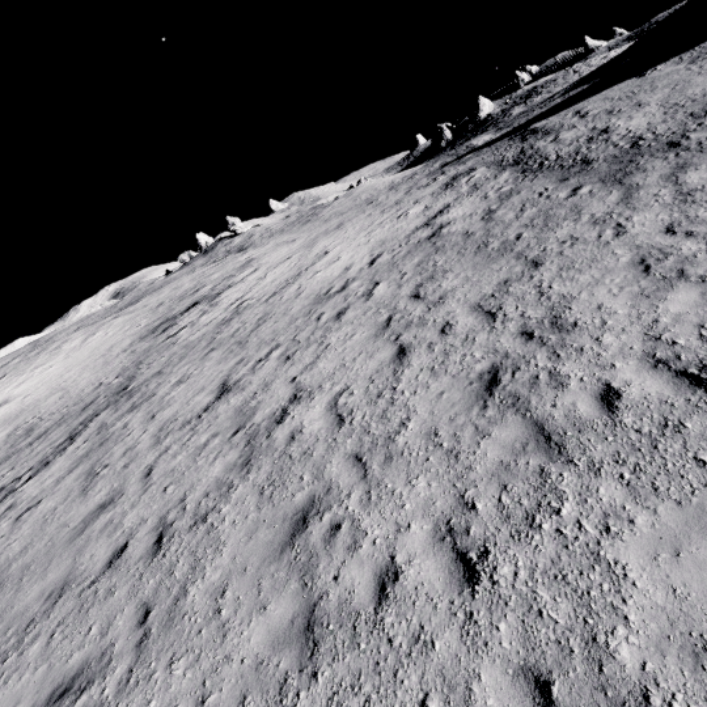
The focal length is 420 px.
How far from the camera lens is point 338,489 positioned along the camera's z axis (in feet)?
22.9

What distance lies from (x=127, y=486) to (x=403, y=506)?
7380 mm

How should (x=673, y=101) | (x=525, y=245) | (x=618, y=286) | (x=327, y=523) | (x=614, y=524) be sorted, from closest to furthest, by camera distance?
(x=614, y=524) < (x=327, y=523) < (x=618, y=286) < (x=525, y=245) < (x=673, y=101)

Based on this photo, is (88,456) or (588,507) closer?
(588,507)

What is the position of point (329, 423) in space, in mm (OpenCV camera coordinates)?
(-504, 1457, 8654)

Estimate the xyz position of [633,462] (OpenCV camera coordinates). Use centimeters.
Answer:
(350, 137, 516)

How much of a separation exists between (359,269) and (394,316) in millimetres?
5276

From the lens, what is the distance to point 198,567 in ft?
22.6

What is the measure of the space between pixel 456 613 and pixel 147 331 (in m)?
21.5

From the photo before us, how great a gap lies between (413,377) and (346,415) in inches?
62.9

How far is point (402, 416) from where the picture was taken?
782 cm

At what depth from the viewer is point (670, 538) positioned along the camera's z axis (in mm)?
4303

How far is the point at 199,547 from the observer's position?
7.27m

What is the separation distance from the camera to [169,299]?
2673 cm

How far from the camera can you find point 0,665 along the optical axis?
6.96m

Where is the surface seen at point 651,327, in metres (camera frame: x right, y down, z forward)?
(4.96, -0.42, 6.93)

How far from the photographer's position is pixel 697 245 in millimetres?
8211

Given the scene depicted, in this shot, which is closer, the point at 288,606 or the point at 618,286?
the point at 288,606

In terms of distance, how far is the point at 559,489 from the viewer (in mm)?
5294

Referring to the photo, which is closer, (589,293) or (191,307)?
(589,293)

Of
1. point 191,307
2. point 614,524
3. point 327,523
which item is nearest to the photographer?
point 614,524

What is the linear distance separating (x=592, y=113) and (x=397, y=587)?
24.0 metres

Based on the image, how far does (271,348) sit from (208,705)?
945 cm
